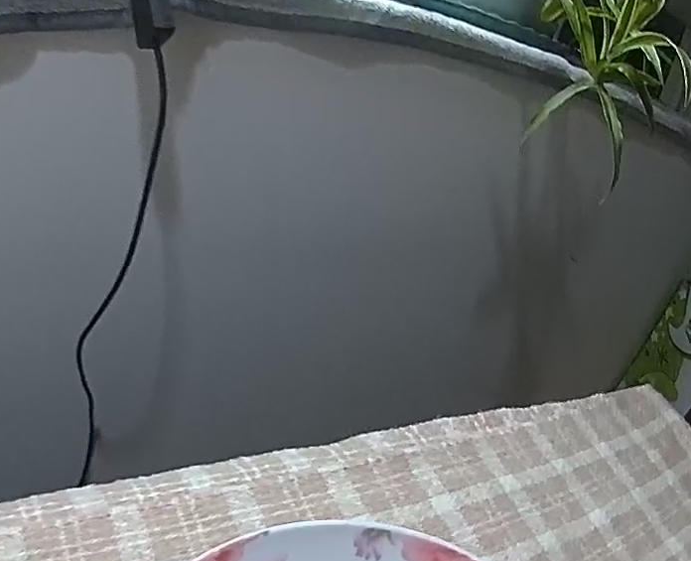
The point at 372,231 and the point at 369,461: which of them is farther from the lens?
Answer: point at 372,231
The point at 387,306 and the point at 484,33: which of them is farther from the lens?
Answer: point at 387,306
The point at 547,64 and the point at 83,1: which of them is farther from the lens?
Answer: point at 547,64
What is the depth value of the point at 46,401? (in centimeters) Number only.
Answer: 39.7
From the point at 83,1, how far is the point at 387,306? (in centimeters) Number only.
Answer: 34.3
